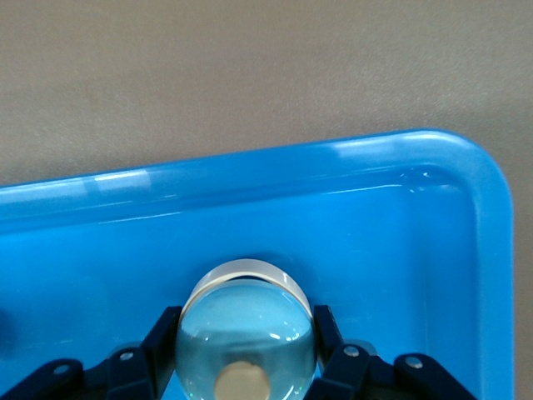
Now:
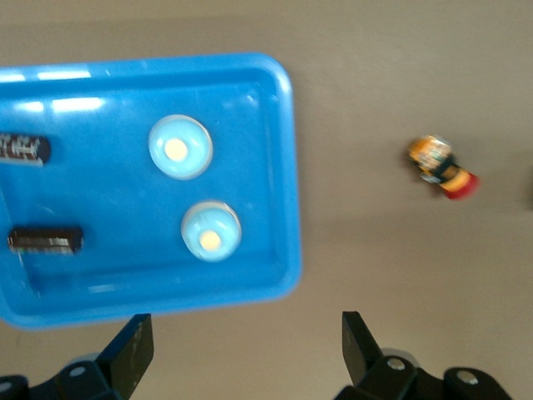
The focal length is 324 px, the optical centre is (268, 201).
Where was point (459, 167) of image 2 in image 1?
out of view
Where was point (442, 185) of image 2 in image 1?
out of view
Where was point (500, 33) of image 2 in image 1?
out of view
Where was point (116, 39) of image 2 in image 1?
[104, 119]
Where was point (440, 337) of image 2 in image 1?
out of view
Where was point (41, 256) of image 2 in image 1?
out of view
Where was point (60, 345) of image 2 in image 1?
out of view
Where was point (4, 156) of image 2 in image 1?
out of view
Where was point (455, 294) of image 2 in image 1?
out of view
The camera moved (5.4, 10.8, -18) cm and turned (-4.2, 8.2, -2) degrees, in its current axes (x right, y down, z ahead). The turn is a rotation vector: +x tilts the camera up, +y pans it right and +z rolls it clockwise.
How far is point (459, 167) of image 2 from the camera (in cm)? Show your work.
Match in image 1: out of view, so can't triangulate
Depth by eye ≈ 36.1 cm
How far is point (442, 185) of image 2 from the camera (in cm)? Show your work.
Match in image 1: out of view, so can't triangulate
Depth by eye ≈ 36.7 cm
